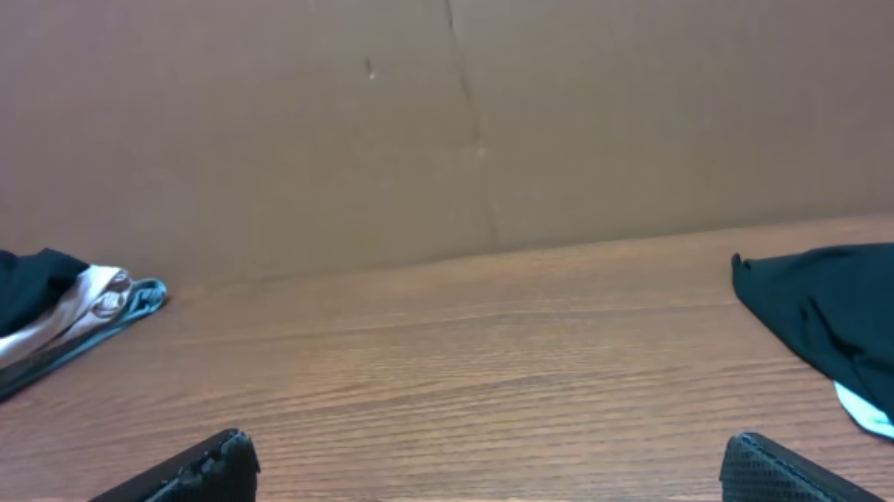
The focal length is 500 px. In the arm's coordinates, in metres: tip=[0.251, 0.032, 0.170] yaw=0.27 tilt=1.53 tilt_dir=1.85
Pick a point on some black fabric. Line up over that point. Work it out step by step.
Black fabric: pixel (873, 307)
Going straight down, the gripper lands: below the image
Error right in the image ≈ 0.269 m
Error up in the image ≈ 0.262 m
Image right, in the arm's axes = (cos(yaw), sin(yaw)) = (cos(0.27), sin(0.27)) = (0.964, 0.267)
Image up, in the arm's axes = (-sin(yaw), cos(yaw)) = (-0.267, 0.964)
Move = error right × image right + error up × image up = 0.269 × (0.964, 0.267) + 0.262 × (-0.267, 0.964) = (0.189, 0.324) m
Goal = tip + move = (0.251, 0.032) + (0.189, 0.324) = (0.440, 0.356) m
Length of the move = √(0.189² + 0.324²) = 0.375 m
Already lined up (within 0.02 m)? 0.375 ≥ 0.02, so no
